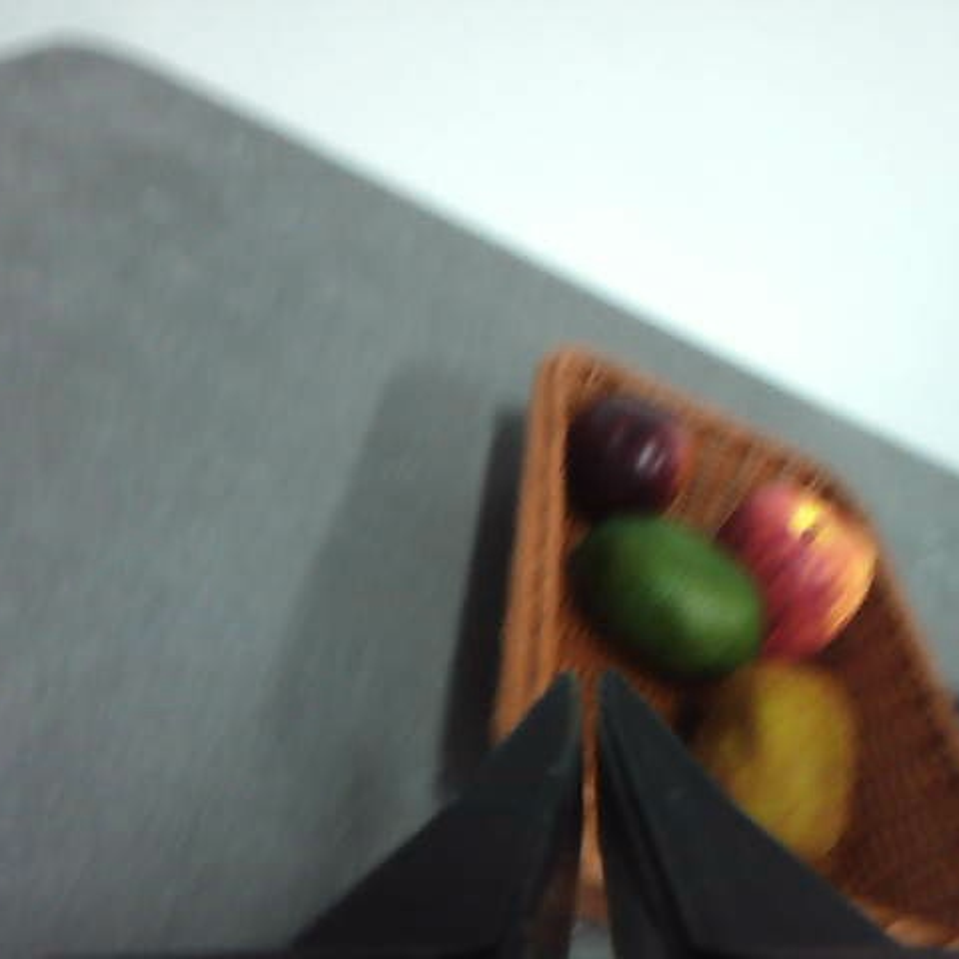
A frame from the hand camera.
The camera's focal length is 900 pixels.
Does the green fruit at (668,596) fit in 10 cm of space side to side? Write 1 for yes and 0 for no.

1

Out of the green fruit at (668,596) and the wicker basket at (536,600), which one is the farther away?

The green fruit is more distant.

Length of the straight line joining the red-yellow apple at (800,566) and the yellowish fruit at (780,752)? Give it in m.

Approximately 0.104 m.

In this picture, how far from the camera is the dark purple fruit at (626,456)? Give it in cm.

About 41.1 cm.

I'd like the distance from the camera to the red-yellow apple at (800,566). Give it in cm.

38.4 cm or so.

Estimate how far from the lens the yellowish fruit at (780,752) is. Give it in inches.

Looks like 11.7 in.

